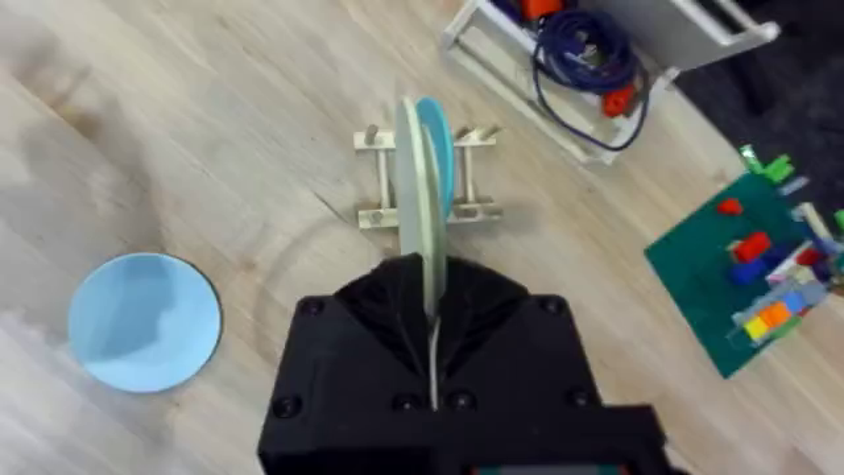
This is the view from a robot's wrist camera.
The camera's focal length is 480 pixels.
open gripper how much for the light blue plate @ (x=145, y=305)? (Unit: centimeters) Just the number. 11.6
